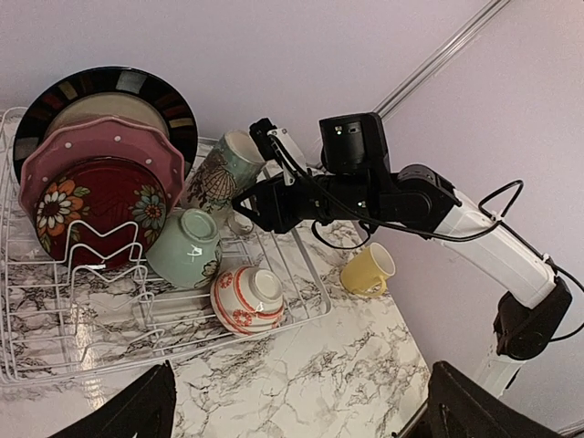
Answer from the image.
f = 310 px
ok so the pink dotted plate at (x=87, y=146) and the tipped green cup at (x=187, y=251), which one is further away from the camera in this shot

tipped green cup

ok so the yellow mug at (x=365, y=271) and the dark red flowered plate at (x=100, y=205), which one is further away from the camera in this shot

yellow mug

ok so the red-and-white bowl at (x=248, y=299) and the black-rimmed plate at (x=109, y=87), which one is further away from the camera in this shot

red-and-white bowl

ok so the patterned mug at (x=217, y=173) and the point at (x=130, y=116), which one is further away from the camera in this shot

patterned mug at (x=217, y=173)

ok so the point at (x=244, y=109) and the point at (x=57, y=79), which one is further away from the camera in this shot

point at (x=244, y=109)

